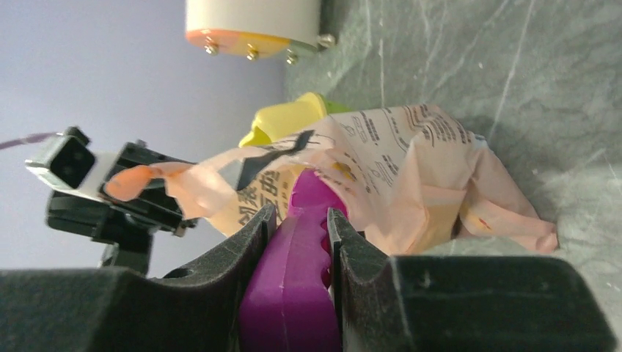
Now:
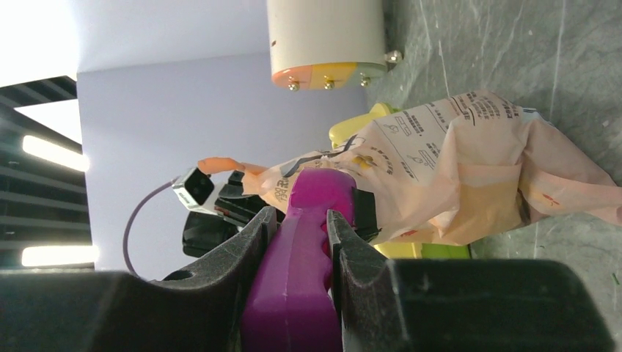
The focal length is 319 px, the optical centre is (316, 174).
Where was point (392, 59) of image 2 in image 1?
[325, 43]
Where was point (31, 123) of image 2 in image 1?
out of view
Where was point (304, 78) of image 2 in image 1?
[224, 42]
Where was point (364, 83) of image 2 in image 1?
[290, 60]
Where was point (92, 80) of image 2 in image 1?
out of view
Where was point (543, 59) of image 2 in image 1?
[488, 95]
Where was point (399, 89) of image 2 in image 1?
[326, 74]
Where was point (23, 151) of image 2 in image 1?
out of view
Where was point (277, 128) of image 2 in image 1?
[181, 89]
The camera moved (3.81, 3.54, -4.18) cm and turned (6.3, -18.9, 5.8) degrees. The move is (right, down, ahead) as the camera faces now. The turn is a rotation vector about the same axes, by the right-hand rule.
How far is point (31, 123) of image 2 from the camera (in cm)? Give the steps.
Same point in image 1: out of view, so can't triangulate
Depth by eye ≈ 220.7 cm
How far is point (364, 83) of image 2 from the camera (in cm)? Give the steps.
Same point in image 1: (290, 60)
Lens distortion: small
Corrected for the turn = (290, 60) rotated by (-6.3, 18.9, -5.8) degrees = (386, 94)
Disparity in x = 386 - 364 = 22 px
Pixels from centre = 386 - 316 = 70 px
Depth = (focal length * move right - pixels from centre * move ahead) / disparity = (319 * 3.81 - 70 * (-4.18)) / 22 = (1215.39 - (-292.6)) / 22 = 1507.99 / 22 = 68.5 cm
